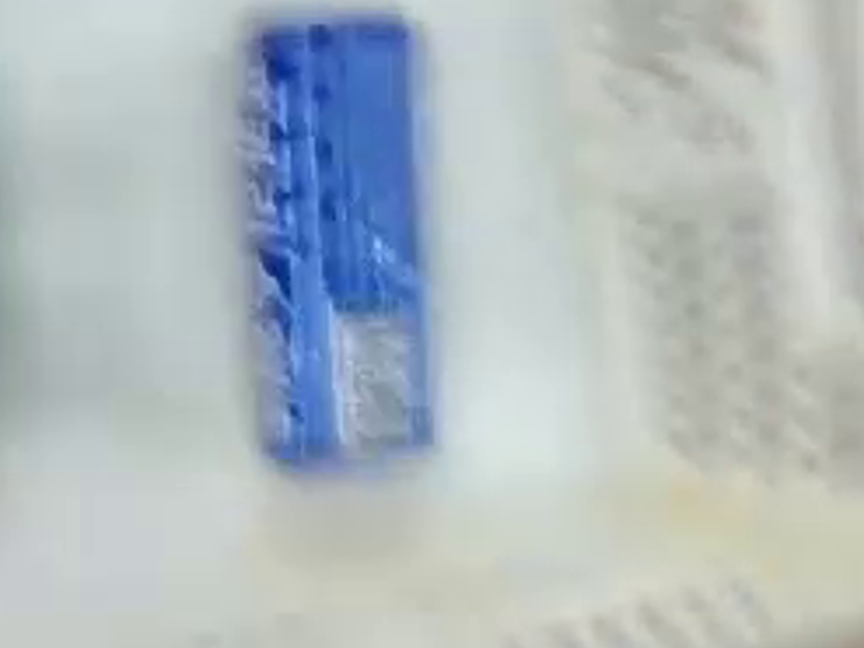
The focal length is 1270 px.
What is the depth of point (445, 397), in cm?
40.8
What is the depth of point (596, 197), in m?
0.397
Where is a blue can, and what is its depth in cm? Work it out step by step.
Position in the image: (334, 236)
Endpoints: (330, 12), (345, 471)
Size in pixels = √((345 - 330)² + (471 - 12)²) = 459 px
True size ≈ 13.7 cm
Distance = focal length · true size / size in pixels = 1270 · 13.7 / 459 = 37.9 cm
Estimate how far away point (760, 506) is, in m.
0.341
